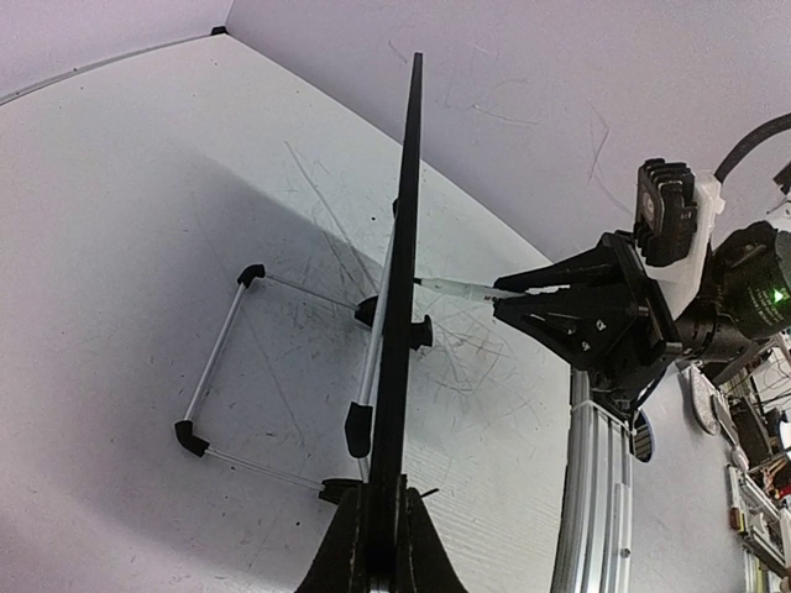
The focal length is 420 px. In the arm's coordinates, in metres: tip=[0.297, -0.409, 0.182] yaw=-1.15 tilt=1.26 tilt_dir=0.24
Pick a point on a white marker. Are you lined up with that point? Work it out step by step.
White marker: pixel (478, 293)
Where the gripper would land if it went straight down: (242, 557)
Gap right in the image ≈ 0.081 m
Gap up in the image ≈ 0.138 m
Image right, in the arm's axes = (cos(yaw), sin(yaw)) = (cos(-1.15), sin(-1.15)) = (0.408, -0.913)
Image up, in the arm's axes = (-sin(yaw), cos(yaw)) = (0.913, 0.408)
Move = gap right · image right + gap up · image up = 0.081 · (0.408, -0.913) + 0.138 · (0.913, 0.408) = (0.159, -0.018) m
Target = tip + move = (0.297, -0.409) + (0.159, -0.018) = (0.456, -0.427) m
Distance to move = √(0.159² + (-0.018)²) = 0.160 m
Lined up (within 0.02 m)? 0.160 ≥ 0.02, so no
